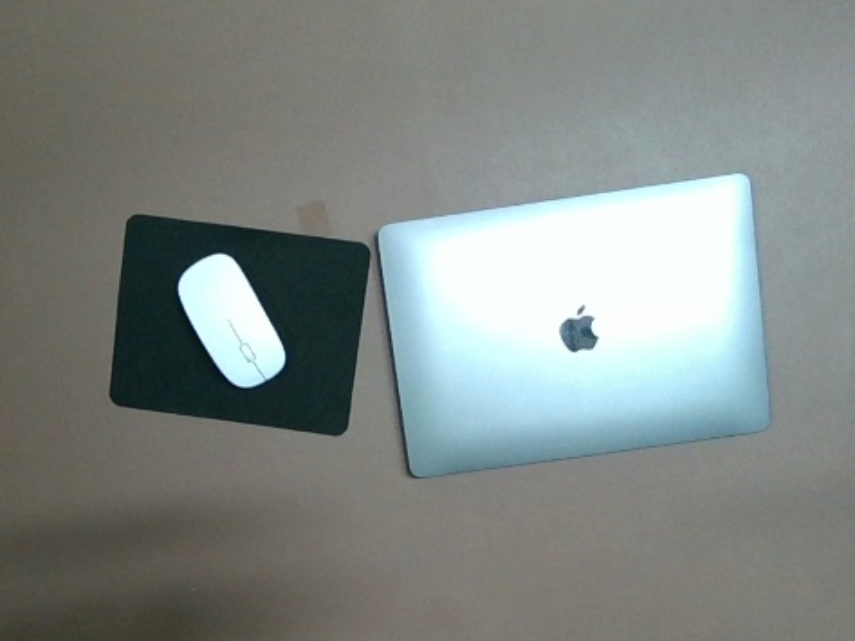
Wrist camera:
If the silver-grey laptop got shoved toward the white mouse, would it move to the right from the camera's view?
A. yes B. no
B. no
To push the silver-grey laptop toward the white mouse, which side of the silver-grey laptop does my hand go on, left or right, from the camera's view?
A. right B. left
A. right
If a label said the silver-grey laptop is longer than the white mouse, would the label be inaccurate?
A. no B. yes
A. no
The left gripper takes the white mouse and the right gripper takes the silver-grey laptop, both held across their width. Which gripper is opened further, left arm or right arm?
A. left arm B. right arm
B. right arm
